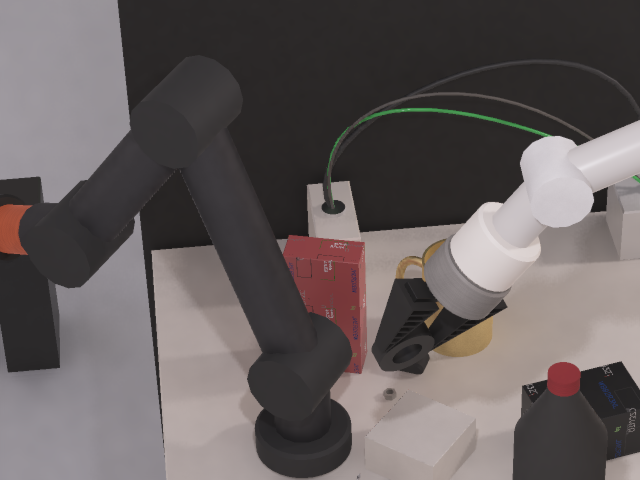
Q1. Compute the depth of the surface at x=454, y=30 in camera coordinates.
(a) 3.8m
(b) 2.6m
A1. b

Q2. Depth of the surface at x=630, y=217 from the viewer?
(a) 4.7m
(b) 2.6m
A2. b

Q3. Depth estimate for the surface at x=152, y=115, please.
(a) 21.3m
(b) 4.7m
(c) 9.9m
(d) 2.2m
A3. d

